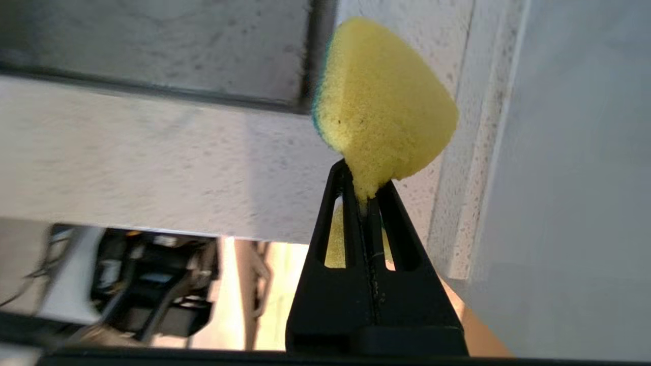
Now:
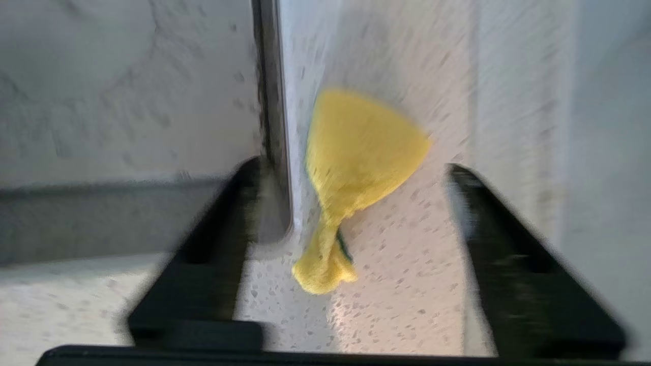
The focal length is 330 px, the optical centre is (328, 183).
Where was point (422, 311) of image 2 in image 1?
[406, 188]
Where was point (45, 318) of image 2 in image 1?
[156, 123]
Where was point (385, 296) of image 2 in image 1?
hidden
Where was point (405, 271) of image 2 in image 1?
hidden
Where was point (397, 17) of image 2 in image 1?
out of view
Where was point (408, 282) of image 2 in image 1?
hidden
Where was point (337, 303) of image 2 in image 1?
hidden
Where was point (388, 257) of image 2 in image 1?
hidden
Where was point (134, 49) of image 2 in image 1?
out of view
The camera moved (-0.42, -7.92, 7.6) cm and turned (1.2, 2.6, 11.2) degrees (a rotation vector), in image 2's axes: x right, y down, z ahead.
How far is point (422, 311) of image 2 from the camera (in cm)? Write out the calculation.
Same point in image 1: (406, 188)
Lens distortion: small
With the camera's turn undone = (406, 188) rotated by (-1.2, -2.6, -11.2) degrees = (391, 181)
Parallax in y = 181 − 311 = -130 px
Pixels from centre = 181 − 183 = -2 px
Depth = (focal length × move down − pixels from centre × move ahead) / parallax = (330 × (-7.92) − (-2) × 7.6) / (-130) = (-2613.6 − (-15.2)) / (-130) = -2598.4 / (-130) = 20.0 cm
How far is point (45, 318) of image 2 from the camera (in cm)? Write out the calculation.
Same point in image 1: (156, 123)
Lens distortion: small
With the camera's turn undone = (156, 123) rotated by (-1.2, -2.6, -11.2) degrees = (129, 165)
Parallax in y = 165 − 318 = -153 px
Pixels from centre = 165 − 183 = -18 px
Depth = (focal length × move down − pixels from centre × move ahead) / parallax = (330 × (-7.92) − (-18) × 7.6) / (-153) = (-2613.6 − (-136.8)) / (-153) = -2476.8 / (-153) = 16.2 cm
